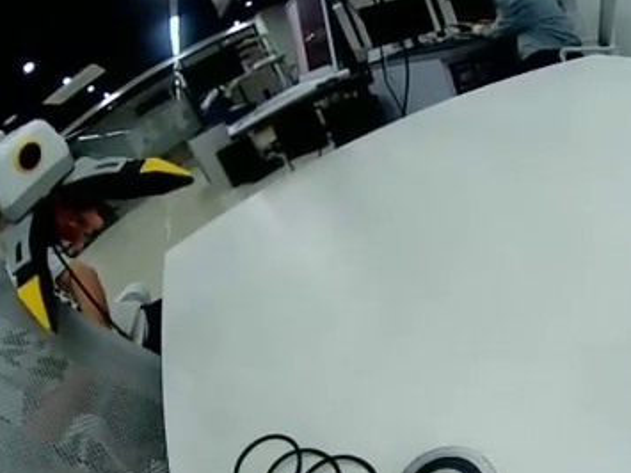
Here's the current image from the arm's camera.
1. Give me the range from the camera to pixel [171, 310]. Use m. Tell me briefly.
Depth: 0.4 meters.
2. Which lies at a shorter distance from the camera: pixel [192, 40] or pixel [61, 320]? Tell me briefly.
Looks like pixel [61, 320].
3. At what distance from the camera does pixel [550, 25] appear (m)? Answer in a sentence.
That's 1.4 meters.
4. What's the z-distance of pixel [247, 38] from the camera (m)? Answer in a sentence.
The depth is 4.6 meters.
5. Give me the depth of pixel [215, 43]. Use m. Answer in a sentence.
I'd estimate 4.6 meters.
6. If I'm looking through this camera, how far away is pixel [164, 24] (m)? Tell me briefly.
4.0 meters, roughly.
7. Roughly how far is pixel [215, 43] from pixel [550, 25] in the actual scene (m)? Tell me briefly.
4.3 meters
